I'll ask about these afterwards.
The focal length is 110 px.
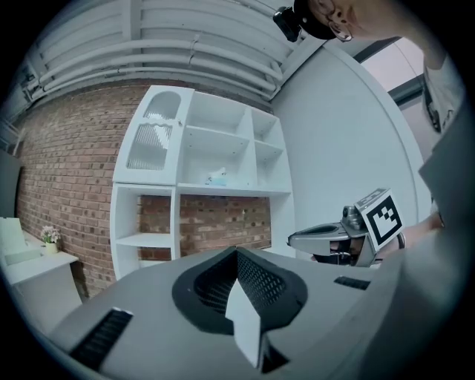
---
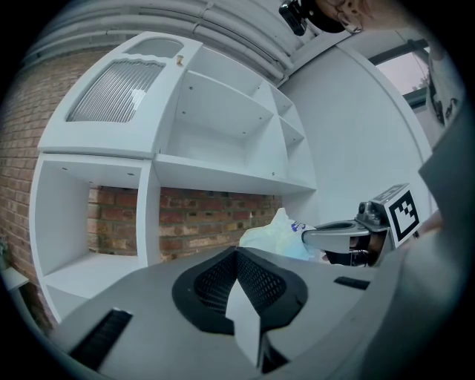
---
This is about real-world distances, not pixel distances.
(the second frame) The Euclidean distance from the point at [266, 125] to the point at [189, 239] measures 615 mm.
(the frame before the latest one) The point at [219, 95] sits 1012 mm from the camera.
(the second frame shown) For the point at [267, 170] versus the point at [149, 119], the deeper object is the point at [267, 170].
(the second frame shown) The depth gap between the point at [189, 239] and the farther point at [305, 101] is 400 mm.
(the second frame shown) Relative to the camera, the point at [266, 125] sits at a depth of 466 mm.
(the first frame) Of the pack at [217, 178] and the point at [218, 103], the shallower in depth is the pack at [217, 178].
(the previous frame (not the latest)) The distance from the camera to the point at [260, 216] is 939 mm.
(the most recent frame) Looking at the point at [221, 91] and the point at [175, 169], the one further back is the point at [221, 91].
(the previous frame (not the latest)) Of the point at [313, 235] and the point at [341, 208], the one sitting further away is the point at [341, 208].
